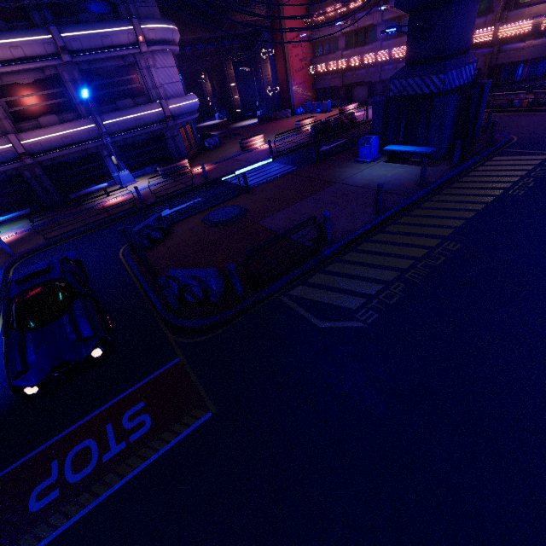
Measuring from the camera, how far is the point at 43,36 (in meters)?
15.9

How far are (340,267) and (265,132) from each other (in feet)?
83.7

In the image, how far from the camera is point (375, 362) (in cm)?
559

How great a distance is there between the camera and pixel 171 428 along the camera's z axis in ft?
17.2

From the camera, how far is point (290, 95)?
34031mm

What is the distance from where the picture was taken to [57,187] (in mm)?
19781

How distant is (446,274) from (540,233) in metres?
3.43

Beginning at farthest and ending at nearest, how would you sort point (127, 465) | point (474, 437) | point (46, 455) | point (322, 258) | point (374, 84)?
point (374, 84) → point (322, 258) → point (46, 455) → point (127, 465) → point (474, 437)

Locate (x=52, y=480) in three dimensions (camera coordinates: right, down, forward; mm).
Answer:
(-3935, 3707, 4871)

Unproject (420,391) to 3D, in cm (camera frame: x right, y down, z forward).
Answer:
(268, 215, 497)

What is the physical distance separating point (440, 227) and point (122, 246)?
1290cm

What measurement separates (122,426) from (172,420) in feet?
3.44

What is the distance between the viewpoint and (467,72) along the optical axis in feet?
43.0

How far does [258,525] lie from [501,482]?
3.45 meters

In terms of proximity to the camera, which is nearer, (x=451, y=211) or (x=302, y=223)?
(x=302, y=223)

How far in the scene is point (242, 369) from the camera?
19.7ft

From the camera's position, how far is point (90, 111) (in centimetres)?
1892

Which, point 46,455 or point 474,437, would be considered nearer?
point 474,437

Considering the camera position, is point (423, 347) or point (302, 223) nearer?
point (423, 347)

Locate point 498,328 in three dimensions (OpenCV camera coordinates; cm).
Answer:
(473, 115, 572)

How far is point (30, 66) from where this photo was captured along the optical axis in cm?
1622

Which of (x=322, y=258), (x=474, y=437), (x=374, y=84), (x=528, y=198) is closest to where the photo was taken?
(x=474, y=437)

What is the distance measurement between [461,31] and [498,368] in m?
14.9
